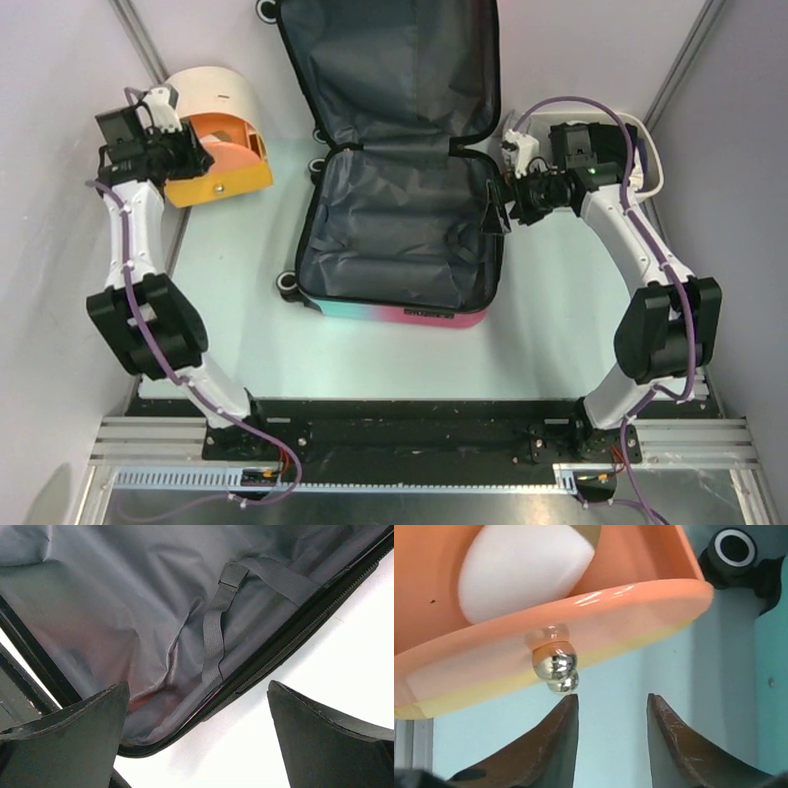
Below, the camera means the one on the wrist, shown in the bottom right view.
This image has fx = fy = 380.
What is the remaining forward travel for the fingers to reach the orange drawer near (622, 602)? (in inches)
Roughly 1.7 inches ahead of the tips.

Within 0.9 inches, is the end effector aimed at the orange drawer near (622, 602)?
Yes.

